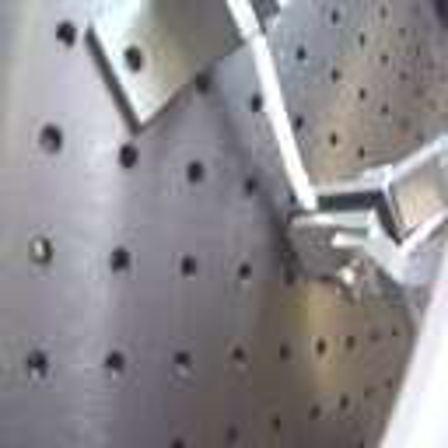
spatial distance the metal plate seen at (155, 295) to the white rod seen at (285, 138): 63 millimeters
